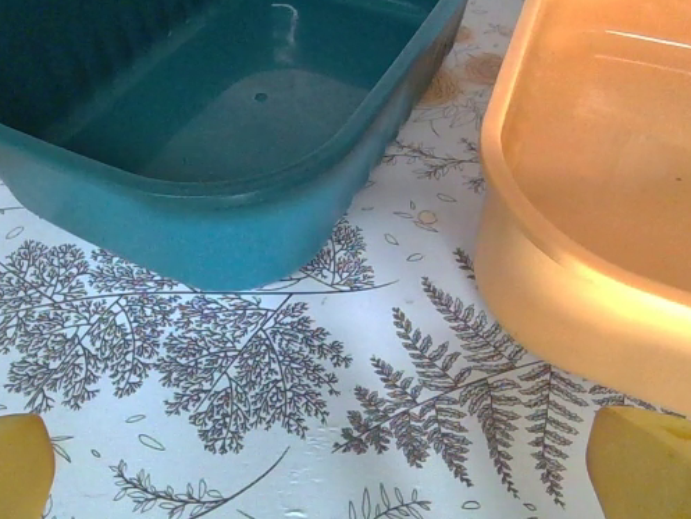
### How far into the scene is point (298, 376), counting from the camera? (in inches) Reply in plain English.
Looking through the camera, point (298, 376) is about 7.0 inches away.

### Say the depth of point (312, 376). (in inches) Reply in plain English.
Point (312, 376) has a depth from the camera of 7.1 inches.

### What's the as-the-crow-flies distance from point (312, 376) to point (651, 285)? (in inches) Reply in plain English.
The real-world distance between point (312, 376) and point (651, 285) is approximately 4.0 inches.

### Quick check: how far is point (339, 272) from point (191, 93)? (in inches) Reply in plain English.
A straight line from point (339, 272) to point (191, 93) would be 5.1 inches long.

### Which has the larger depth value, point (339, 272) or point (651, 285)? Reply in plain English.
In terms of distance to the camera, between point (339, 272) and point (651, 285) the larger belongs to point (339, 272).

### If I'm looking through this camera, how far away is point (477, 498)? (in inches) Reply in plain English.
The picture puts point (477, 498) at a depth of 6.3 inches.

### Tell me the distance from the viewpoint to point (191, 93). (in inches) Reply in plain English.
From the viewpoint of this photo, point (191, 93) is 10.3 inches away.

